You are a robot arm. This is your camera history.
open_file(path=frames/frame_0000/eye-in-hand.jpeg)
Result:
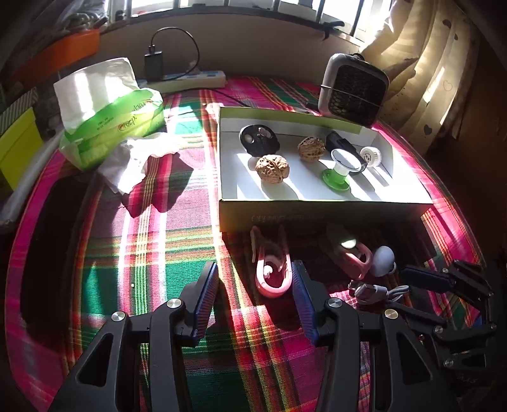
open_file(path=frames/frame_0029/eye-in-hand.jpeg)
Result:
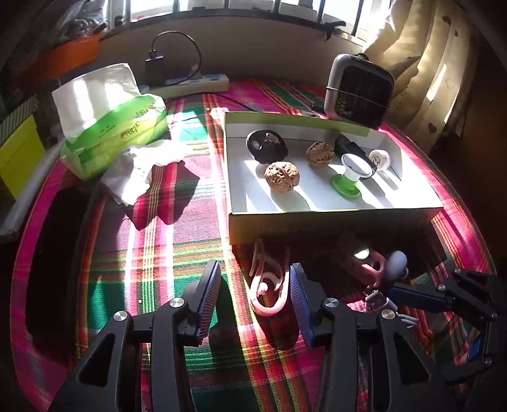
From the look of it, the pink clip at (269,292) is 0.121 m from the camera.
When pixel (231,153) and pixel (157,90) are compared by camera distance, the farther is pixel (157,90).
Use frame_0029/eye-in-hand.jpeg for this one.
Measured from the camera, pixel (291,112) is 0.296 m away.
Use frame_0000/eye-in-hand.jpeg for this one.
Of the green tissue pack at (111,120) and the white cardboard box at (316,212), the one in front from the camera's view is the white cardboard box.
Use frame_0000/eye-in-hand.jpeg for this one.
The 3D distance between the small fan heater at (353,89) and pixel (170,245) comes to 0.343 m.
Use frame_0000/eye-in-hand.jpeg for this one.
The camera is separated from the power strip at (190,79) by 0.309 m.
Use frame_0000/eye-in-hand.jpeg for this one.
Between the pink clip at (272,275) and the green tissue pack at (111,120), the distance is 0.250 m.
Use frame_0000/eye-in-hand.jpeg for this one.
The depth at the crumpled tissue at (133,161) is 0.159 m.
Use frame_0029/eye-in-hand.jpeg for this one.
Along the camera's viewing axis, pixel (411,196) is 0.197 m out.
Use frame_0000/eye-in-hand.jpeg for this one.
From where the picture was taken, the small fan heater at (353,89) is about 0.243 m away.
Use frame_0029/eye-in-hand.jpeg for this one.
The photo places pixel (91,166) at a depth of 0.146 m.
